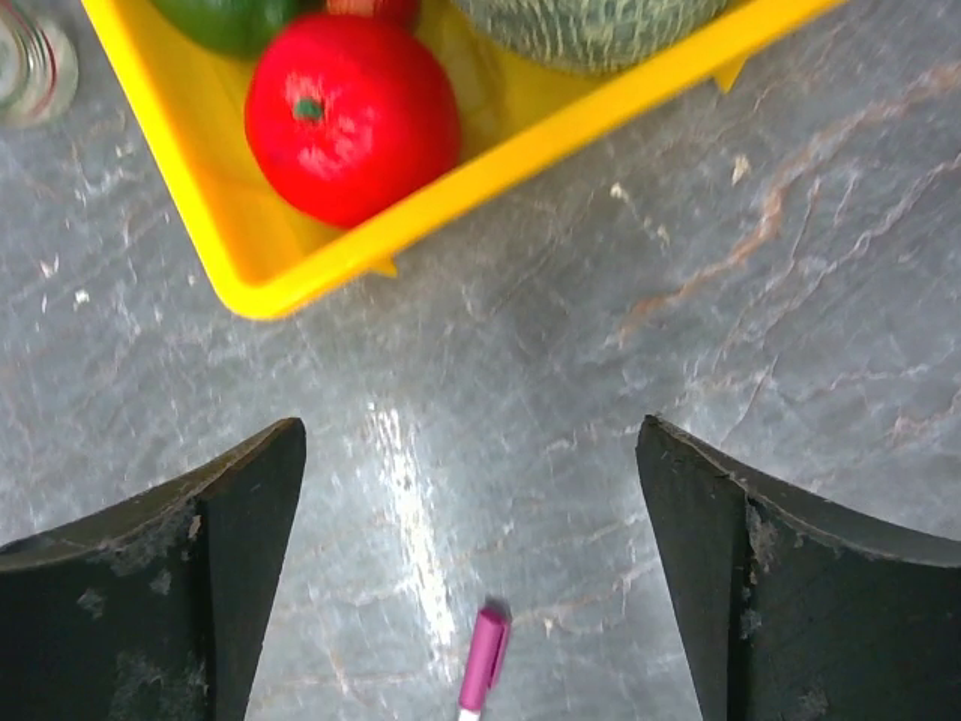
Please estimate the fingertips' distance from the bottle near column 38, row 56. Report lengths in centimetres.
27.8
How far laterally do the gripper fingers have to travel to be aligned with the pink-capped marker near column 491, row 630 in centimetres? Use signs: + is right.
0.8
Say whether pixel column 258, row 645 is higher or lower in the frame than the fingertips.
lower
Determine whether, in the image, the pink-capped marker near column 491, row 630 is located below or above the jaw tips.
below
